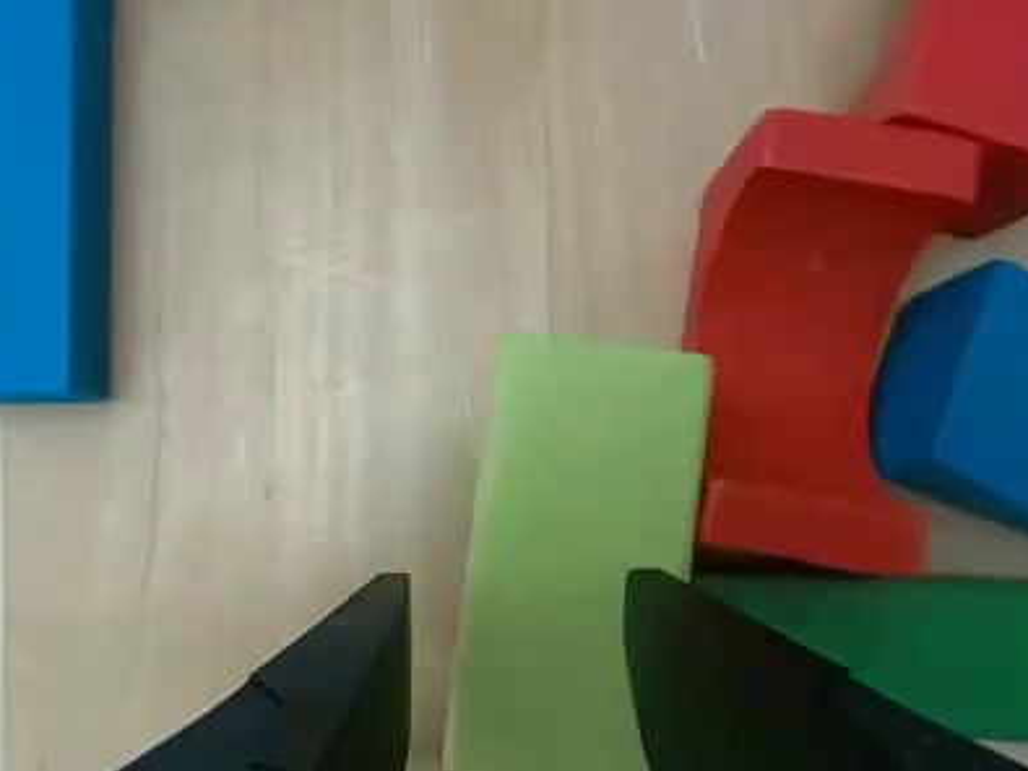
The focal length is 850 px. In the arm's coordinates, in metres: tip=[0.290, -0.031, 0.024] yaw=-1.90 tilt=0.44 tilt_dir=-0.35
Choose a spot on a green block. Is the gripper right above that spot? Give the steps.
Green block: at (592, 472)
Spot straight below the gripper: (513, 621)
Gap right in the picture ≈ 0.011 m
Gap up in the picture ≈ 0.020 m
Picture right, in the arm's axes = (cos(yaw), sin(yaw)) = (cos(-1.90), sin(-1.90)) = (-0.323, -0.946)
Picture up, in the arm's axes = (-sin(yaw), cos(yaw)) = (0.946, -0.323)
Move = gap right * picture right + gap up * picture up = 0.011 * (-0.323, -0.946) + 0.020 * (0.946, -0.323) = (0.015, -0.017) m
Target = tip + move = (0.290, -0.031) + (0.015, -0.017) = (0.305, -0.048) m
Length of the move = sqrt(0.015^2 + (-0.017)^2) = 0.023 m
Lined up (within 0.02 m)? 0.023 >= 0.02, so no
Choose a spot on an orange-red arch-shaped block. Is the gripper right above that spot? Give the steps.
Orange-red arch-shaped block: at (839, 191)
Spot straight below the gripper: (513, 621)
Gap right in the picture ≈ 0.046 m
Gap up in the picture ≈ 0.059 m
Picture right, in the arm's axes = (cos(yaw), sin(yaw)) = (cos(-1.90), sin(-1.90)) = (-0.323, -0.946)
Picture up, in the arm's axes = (-sin(yaw), cos(yaw)) = (0.946, -0.323)
Move = gap right * picture right + gap up * picture up = 0.046 * (-0.323, -0.946) + 0.059 * (0.946, -0.323) = (0.041, -0.063) m
Target = tip + move = (0.290, -0.031) + (0.041, -0.063) = (0.331, -0.094) m
Length of the move = sqrt(0.041^2 + (-0.063)^2) = 0.075 m
Lined up (within 0.02 m)? 0.075 >= 0.02, so no
